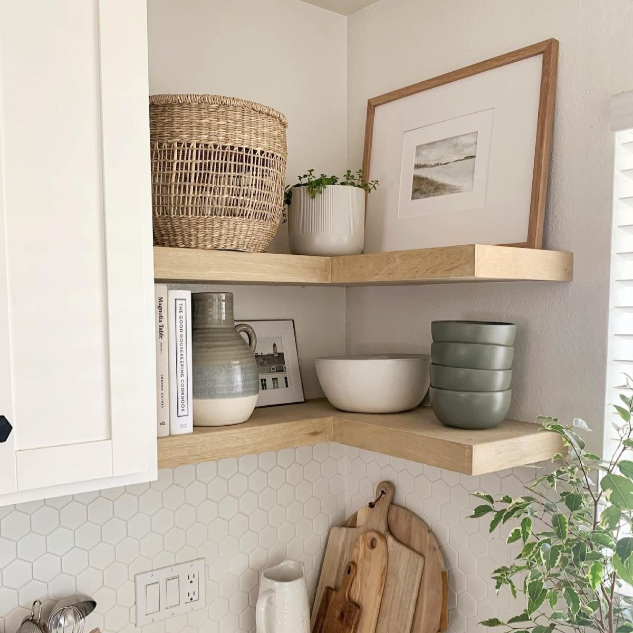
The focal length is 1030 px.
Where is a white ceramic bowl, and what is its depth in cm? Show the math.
Pixel: (374, 382)
Edges: (319, 382), (428, 382)
Apparent size = 428 - 319 = 109 px
Physical size ≈ 20.9 cm
Distance from the camera = focal length · physical size / apparent size = 1030 · 20.9 / 109 = 197.5 cm
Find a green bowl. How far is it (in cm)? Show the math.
Pixel: (474, 332)
Edges: (431, 330), (516, 333)
Apparent size = √((516 - 431)² + (333 - 330)²) = 85 px
Physical size ≈ 14.9 cm
Distance from the camera = focal length · physical size / apparent size = 1030 · 14.9 / 85 = 180.6 cm
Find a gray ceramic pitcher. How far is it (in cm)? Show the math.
Pixel: (221, 363)
Edges: (214, 292), (228, 424)
Apparent size = √((228 - 214)² + (424 - 292)²) = 133 px
Physical size ≈ 23.8 cm
Distance from the camera = focal length · physical size / apparent size = 1030 · 23.8 / 133 = 184.3 cm
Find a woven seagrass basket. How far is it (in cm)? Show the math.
Pixel: (216, 171)
Edges: (201, 94), (230, 249)
Apparent size = √((230 - 201)² + (249 - 94)²) = 158 px
Physical size ≈ 27.2 cm
Distance from the camera = focal length · physical size / apparent size = 1030 · 27.2 / 158 = 177.3 cm
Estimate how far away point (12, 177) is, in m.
1.511
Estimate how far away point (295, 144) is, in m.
2.201
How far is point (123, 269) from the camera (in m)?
1.599
